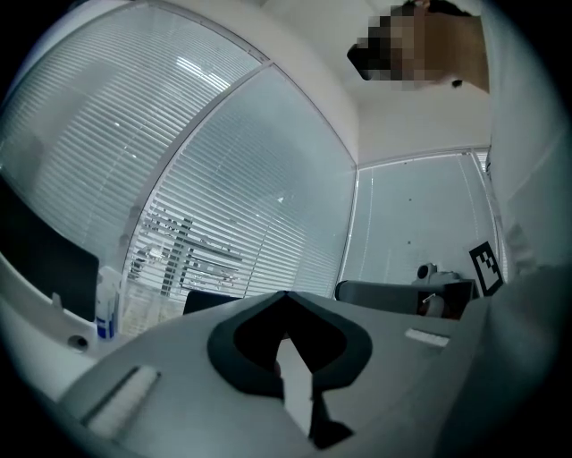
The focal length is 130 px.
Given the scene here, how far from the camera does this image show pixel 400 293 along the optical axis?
85 mm

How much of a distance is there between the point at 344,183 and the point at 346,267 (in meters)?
0.715

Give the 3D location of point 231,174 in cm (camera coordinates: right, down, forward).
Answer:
(-21.2, -20.7, 48.5)

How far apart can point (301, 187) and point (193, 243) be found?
1.944 feet

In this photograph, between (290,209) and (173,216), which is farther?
(290,209)

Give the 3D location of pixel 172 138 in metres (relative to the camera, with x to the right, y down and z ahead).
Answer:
(-0.382, -0.302, 0.323)

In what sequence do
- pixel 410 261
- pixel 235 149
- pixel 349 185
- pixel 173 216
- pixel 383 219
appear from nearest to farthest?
pixel 173 216 → pixel 235 149 → pixel 410 261 → pixel 383 219 → pixel 349 185

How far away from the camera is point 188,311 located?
0.340 metres

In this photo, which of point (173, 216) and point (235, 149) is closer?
point (173, 216)

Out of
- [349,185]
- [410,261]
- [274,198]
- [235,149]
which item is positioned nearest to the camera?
[235,149]

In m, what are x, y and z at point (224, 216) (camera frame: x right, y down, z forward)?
(-0.229, -0.041, 0.475)

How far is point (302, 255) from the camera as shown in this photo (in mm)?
750

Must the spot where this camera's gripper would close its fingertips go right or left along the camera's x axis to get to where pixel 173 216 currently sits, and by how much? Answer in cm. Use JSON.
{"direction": "left", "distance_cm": 36.8}

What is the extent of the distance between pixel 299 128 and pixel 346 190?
0.649m

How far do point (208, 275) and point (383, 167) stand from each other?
5.207 feet

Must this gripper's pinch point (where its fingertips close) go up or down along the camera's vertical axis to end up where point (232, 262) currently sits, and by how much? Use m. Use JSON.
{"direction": "down", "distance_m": 0.082}

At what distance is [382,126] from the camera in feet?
3.941

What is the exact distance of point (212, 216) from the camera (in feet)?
1.459

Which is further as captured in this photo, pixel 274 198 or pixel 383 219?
pixel 383 219

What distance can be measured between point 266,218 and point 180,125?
0.503 meters

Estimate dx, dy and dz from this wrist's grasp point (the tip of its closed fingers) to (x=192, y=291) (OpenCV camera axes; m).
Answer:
(-0.311, 0.151, 0.251)

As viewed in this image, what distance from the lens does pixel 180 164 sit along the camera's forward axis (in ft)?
1.179

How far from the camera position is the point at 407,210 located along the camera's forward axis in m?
0.828

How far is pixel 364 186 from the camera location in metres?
1.187

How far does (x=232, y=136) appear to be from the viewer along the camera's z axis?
0.472m

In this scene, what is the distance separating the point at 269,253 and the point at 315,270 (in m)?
0.376

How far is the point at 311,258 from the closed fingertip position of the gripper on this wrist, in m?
0.720
